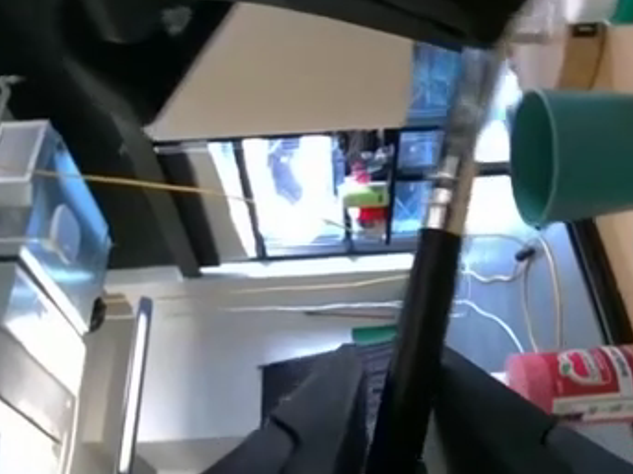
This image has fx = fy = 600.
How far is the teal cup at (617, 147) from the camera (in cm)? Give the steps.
Real size ≈ 6.8 cm
Edge pixels: (617, 94), (617, 211)
Size in the image = 211 - 94 = 117 px
Depth = focal length × real size / size in the image = 600 × 6.8 / 117 = 34.9 cm
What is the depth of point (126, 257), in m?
4.867
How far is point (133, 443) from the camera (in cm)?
399.1
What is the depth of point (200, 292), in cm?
495.0
